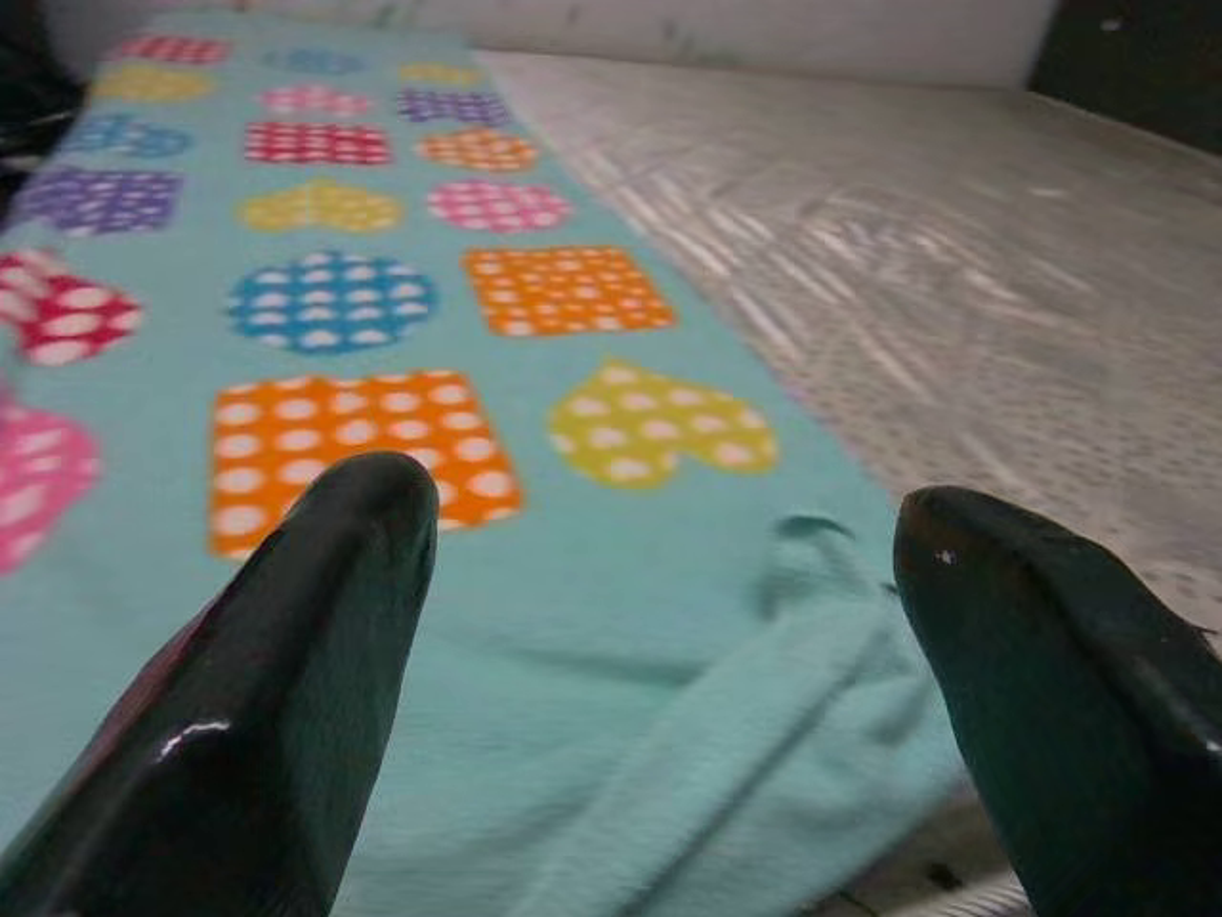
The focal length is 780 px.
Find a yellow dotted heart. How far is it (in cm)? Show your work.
Position in the image: (625, 425)
Edges: (555, 405), (767, 469)
Span in the image = √((767 − 555)² + (469 − 405)²) = 221 px
Actual span ≈ 12.6 cm
Depth = focal length × actual span ÷ span in the image = 780 × 12.6 ÷ 221 = 44.5 cm
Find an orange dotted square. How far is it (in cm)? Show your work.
Position in the image: (531, 291)
Edges: (477, 293), (656, 288)
Span in the image = √((656 − 477)² + (293 − 288)²) = 179 px
Actual span ≈ 13.7 cm
Depth = focal length × actual span ÷ span in the image = 780 × 13.7 ÷ 179 = 59.7 cm
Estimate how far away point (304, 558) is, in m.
0.072
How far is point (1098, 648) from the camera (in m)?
0.065
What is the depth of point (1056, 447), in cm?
49.5
